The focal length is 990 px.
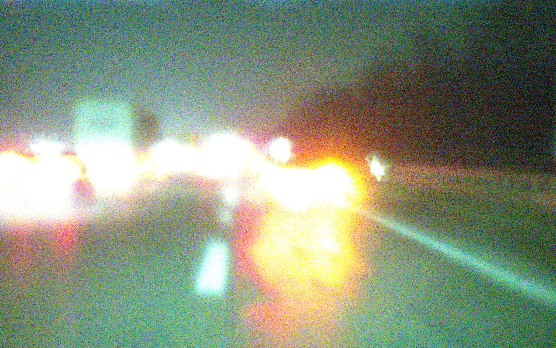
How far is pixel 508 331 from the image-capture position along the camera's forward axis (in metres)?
8.89

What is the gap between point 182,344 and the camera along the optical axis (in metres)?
8.13

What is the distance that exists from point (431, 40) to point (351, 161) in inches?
137

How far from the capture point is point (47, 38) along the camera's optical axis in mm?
23551

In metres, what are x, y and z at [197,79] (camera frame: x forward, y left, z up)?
(23.81, 1.89, 2.17)

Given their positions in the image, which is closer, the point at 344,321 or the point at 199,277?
the point at 344,321

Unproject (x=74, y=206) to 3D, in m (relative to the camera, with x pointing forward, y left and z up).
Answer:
(23.74, 4.83, -0.86)

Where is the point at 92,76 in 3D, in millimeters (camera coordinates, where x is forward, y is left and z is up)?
(23735, 4388, 2226)

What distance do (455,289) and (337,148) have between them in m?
12.5

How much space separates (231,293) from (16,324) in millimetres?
2901

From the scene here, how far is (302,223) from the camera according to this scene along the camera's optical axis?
954 inches

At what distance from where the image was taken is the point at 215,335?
27.8 feet

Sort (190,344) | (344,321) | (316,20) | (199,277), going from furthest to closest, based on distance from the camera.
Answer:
1. (316,20)
2. (199,277)
3. (344,321)
4. (190,344)

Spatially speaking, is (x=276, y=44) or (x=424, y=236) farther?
(x=276, y=44)

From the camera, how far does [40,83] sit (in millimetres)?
23669

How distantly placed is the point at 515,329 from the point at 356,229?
1494cm

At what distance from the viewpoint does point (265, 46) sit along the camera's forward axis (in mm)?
23768

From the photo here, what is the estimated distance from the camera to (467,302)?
1062 cm

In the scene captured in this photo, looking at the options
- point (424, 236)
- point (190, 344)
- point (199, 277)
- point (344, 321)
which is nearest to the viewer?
point (190, 344)

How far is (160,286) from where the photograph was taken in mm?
11815

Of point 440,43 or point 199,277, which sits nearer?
point 199,277

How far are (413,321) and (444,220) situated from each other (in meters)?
14.7

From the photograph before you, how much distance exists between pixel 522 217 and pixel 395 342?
16.5 metres
